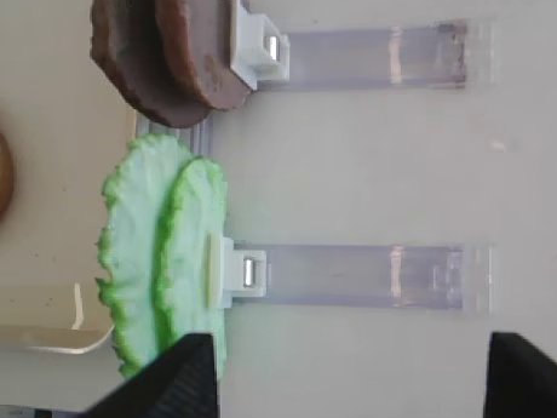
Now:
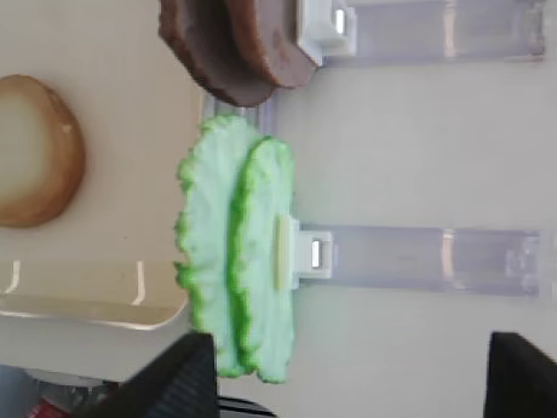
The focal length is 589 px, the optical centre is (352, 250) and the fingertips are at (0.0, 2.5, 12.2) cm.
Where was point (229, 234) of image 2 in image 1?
[155, 251]
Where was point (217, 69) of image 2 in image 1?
[149, 90]
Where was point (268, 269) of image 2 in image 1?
[197, 287]
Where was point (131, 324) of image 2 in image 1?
[64, 348]
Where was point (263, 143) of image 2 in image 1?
[194, 162]
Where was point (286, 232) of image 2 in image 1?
[217, 250]
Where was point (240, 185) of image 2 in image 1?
[168, 203]
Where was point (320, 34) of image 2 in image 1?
[253, 59]
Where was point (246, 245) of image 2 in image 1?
[173, 261]
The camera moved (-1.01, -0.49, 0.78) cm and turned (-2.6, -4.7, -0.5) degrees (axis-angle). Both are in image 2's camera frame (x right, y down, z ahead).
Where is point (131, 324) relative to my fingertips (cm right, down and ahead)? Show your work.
Match in image 1: (64, 348)
Lens distortion: small
Corrected for the turn = (64, 348) rotated by (2.6, 4.7, 0.5) degrees = (123, 316)
Parallax in x = 123 - 131 = -8 px, too small to triangulate
Depth by eye: about 33.9 cm
Right of the camera = (x - centre x) * depth / focal length = (131 - 352) * 33.9 / 589 = -12.7 cm
Down from the camera = (y - centre y) * depth / focal length = (324 - 250) * 33.9 / 589 = 4.3 cm
Offset = (right, down, depth) - fingertips = (-12.7, 4.3, 33.9) - (0.0, 2.5, 12.2) = (-12.7, 1.8, 21.7) cm
Between the fingers? no
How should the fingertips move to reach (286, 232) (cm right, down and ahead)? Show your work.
Match in image 1: (217, 250)
Lens distortion: small
Corrected for the turn = (217, 250) rotated by (2.6, 4.7, 0.5) degrees = (267, 222)
Parallax in x = 267 - 286 = -19 px
Pixels from centre = 267 - 352 = -85 px
Depth = (focal length * move right - pixels from centre * move ahead) / parallax = (589 * (-1.01) - (-85) * 0.78) / (-19) = (-594.89 - (-66.3)) / (-19) = -528.59 / (-19) = 27.8 cm
Right of the camera = (x - centre x) * depth / focal length = (286 - 352) * 27.8 / 589 = -3.1 cm
Down from the camera = (y - centre y) * depth / focal length = (232 - 250) * 27.8 / 589 = -0.8 cm
Offset = (right, down, depth) - fingertips = (-3.1, -0.8, 27.8) - (0.0, 2.5, 12.2) = (-3.1, -3.3, 15.6) cm
Between the fingers? no
